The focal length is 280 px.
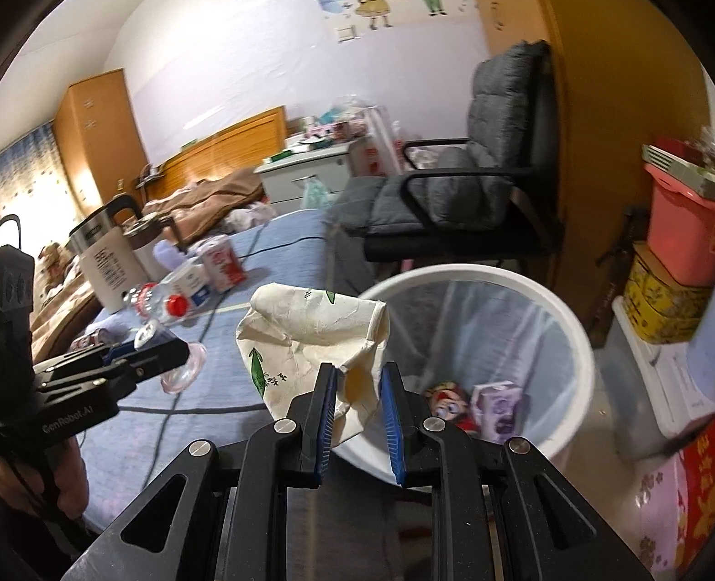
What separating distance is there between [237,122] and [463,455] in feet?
6.005

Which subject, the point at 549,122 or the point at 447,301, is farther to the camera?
the point at 549,122

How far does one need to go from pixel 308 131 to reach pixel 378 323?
1353 mm

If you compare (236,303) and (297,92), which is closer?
(236,303)

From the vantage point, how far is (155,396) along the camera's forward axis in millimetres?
236

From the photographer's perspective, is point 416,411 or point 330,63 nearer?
point 416,411

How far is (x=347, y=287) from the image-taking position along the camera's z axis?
0.459 metres

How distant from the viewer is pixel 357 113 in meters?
1.075

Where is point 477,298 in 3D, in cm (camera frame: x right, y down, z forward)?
(14.1, 0.8, 30.9)

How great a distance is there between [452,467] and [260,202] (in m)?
1.219

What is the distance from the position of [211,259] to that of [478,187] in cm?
51.8

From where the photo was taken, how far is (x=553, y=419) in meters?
0.164

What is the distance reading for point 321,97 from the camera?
1178mm

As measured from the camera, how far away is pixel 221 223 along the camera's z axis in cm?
92.1

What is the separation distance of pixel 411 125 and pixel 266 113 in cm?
74.6

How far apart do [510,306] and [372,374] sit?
232mm

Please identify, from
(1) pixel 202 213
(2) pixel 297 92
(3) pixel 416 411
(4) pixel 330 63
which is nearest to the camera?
(3) pixel 416 411

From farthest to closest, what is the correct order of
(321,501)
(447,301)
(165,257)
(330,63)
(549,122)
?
(330,63), (549,122), (165,257), (447,301), (321,501)

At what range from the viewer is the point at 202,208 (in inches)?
41.03

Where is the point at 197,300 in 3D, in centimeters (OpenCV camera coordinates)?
(-22.9, 1.2, 35.8)

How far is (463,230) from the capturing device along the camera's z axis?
0.572 m

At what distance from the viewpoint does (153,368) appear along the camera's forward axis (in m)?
0.127

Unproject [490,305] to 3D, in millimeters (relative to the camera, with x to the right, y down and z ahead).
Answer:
(154, 17, 301)
